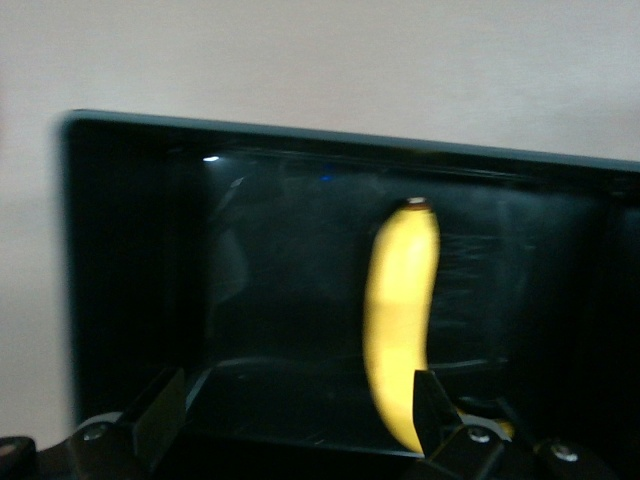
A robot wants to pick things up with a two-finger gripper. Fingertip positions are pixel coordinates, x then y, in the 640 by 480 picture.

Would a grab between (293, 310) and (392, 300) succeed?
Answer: No

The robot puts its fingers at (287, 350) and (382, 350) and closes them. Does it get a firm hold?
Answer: No

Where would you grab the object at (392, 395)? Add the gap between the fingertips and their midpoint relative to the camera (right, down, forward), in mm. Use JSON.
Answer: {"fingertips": [[349, 319], [436, 324]], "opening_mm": 59, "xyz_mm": [48, 53, 266]}

